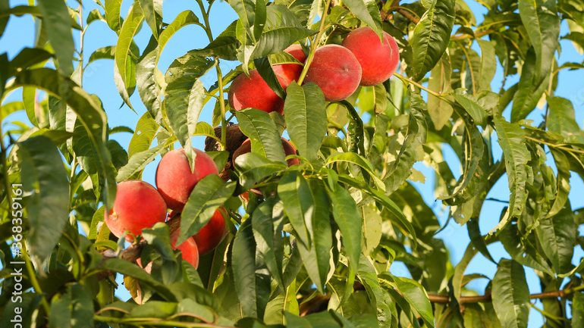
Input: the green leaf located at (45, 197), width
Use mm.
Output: Approximately 40 millimetres.
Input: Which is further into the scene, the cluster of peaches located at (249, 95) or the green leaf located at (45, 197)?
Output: The cluster of peaches.
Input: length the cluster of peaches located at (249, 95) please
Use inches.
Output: Approximately 16.7 inches.
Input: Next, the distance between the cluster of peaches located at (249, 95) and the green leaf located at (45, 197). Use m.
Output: Approximately 0.346 metres.
